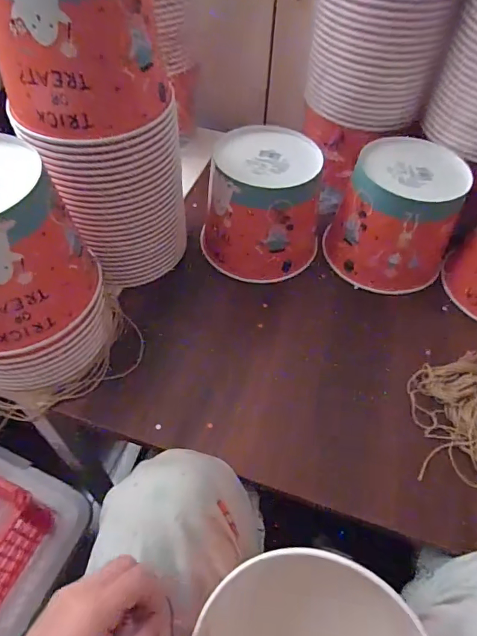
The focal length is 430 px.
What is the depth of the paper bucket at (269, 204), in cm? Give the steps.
Edges: (260, 125), (260, 284)
True size ≈ 20.3 cm
Size in the image = 284 − 125 = 159 px
Depth = focal length × true size / size in the image = 430 × 20.3 / 159 = 54.9 cm
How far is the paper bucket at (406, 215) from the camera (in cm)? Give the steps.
Edges: (424, 139), (367, 291)
True size ≈ 20.8 cm
Size in the image = √((424 − 367)² + (291 − 139)²) = 162 px
Depth = focal length × true size / size in the image = 430 × 20.8 / 162 = 55.2 cm
